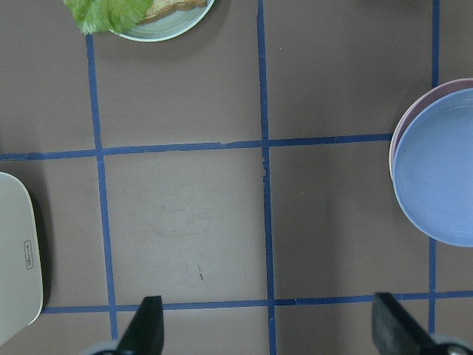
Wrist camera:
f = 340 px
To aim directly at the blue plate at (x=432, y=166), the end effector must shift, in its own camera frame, up.
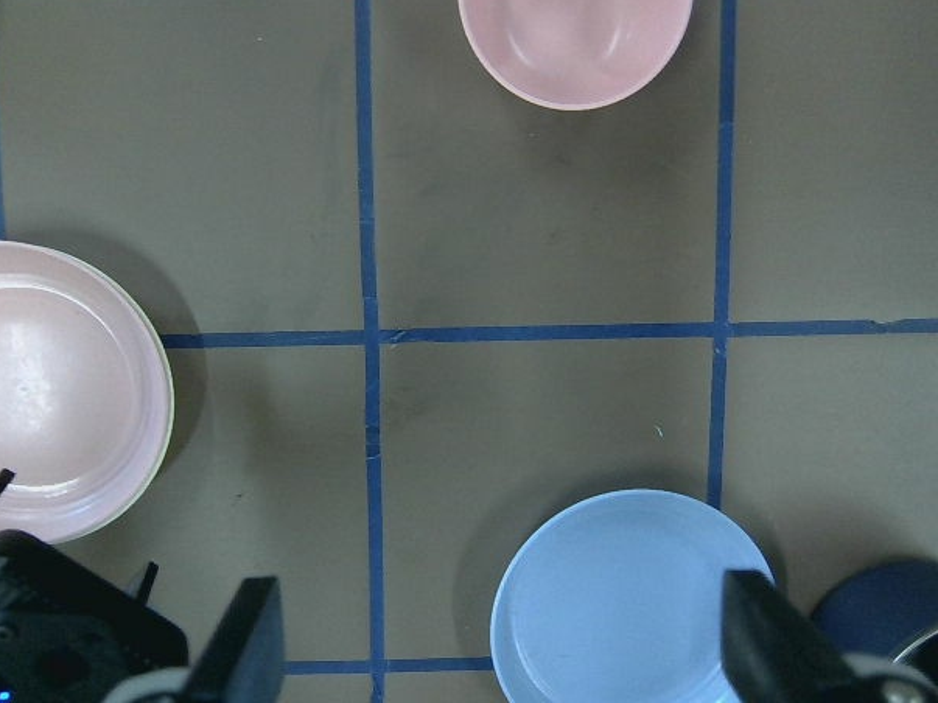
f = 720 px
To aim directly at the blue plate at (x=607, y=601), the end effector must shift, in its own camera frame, down.
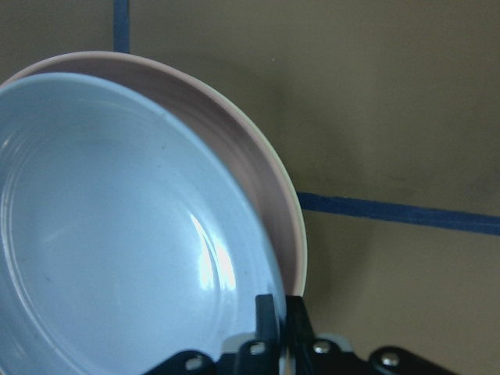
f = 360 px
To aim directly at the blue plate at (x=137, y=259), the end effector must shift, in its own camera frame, up.
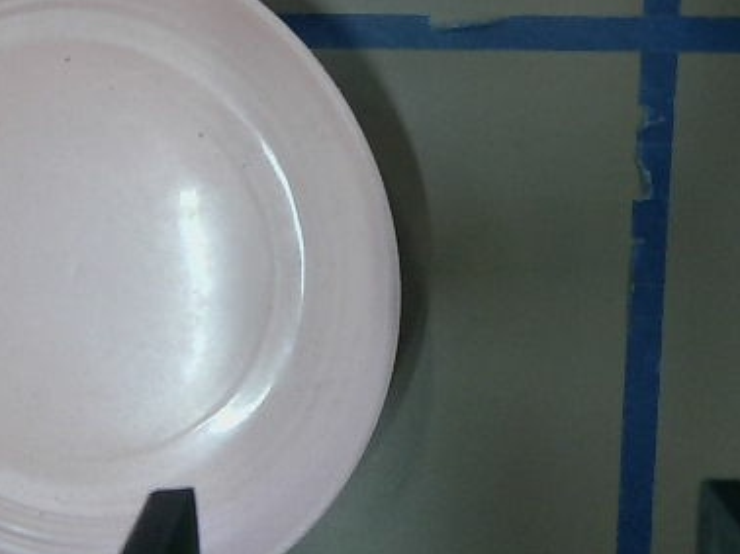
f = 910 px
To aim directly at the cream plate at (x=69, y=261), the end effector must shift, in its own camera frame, up.
